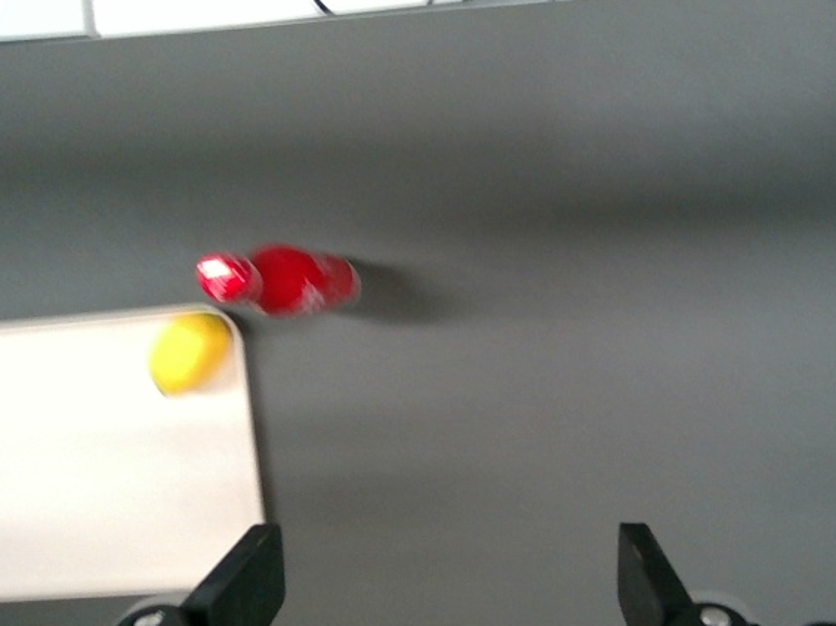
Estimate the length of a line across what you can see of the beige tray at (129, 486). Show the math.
Physical size ≈ 27.4 cm
Edge pixels: (119, 313), (133, 594)
Apparent size = √((133 - 119)² + (594 - 313)²) = 281 px
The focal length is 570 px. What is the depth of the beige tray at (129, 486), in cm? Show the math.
Distance from the camera = focal length × physical size / apparent size = 570 × 27.4 / 281 = 55.6 cm
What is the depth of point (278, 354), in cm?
52.6
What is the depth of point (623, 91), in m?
0.488
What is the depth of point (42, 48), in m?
0.520
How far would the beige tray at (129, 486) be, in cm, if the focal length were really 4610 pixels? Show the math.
Distance from the camera = focal length × physical size / apparent size = 4610 × 27.4 / 281 = 449.5 cm
